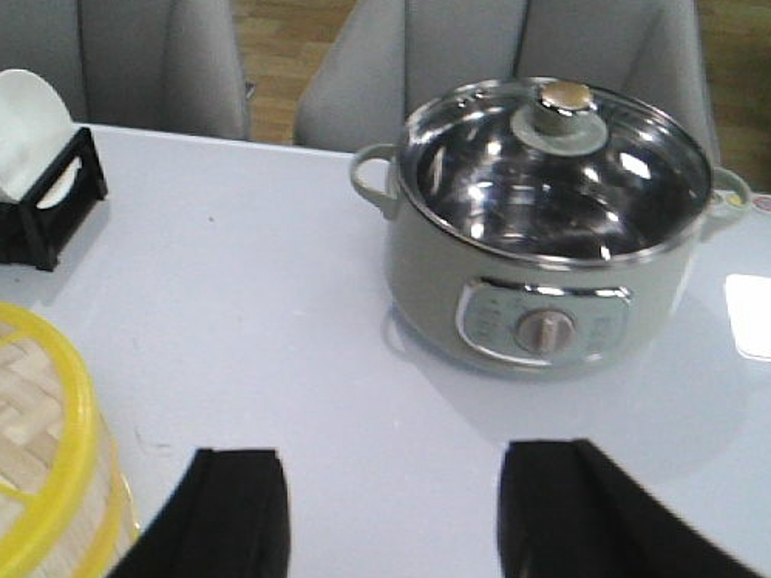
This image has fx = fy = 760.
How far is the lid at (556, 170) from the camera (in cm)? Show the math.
True size ≈ 23.5 cm
Opposite edges: (397, 155), (709, 185)
Size in the image = √((709 - 397)² + (185 - 155)²) = 313 px
Distance from the camera = focal length · true size / size in the image = 760 · 23.5 / 313 = 57.1 cm
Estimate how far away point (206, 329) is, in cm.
65.2
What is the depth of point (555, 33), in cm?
89.7
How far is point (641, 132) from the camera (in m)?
0.608
